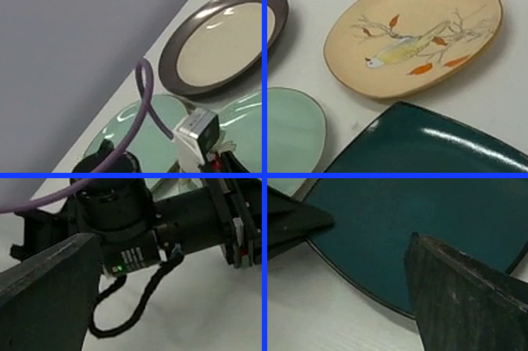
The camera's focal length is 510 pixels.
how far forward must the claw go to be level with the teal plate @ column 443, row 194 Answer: 20.7 centimeters.
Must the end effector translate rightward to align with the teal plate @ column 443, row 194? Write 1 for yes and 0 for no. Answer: 1
